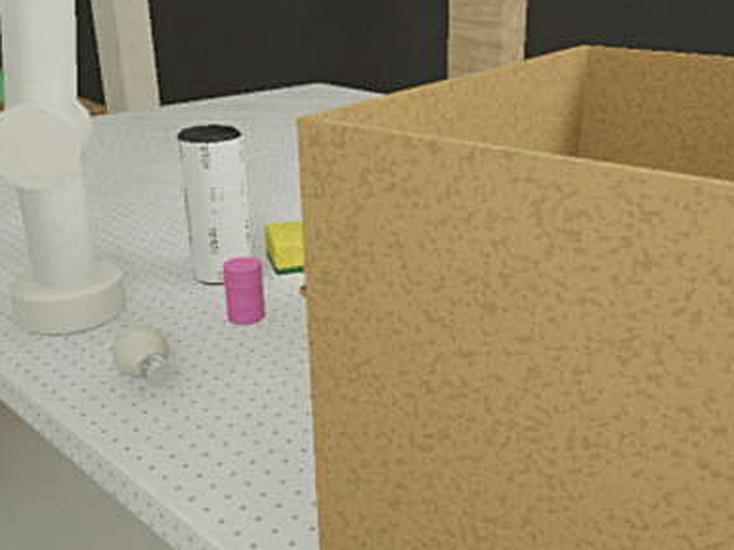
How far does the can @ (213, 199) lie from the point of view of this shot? 25.0 inches
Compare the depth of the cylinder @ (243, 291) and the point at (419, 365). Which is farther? the cylinder @ (243, 291)
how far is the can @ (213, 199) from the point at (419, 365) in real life 15.7 inches
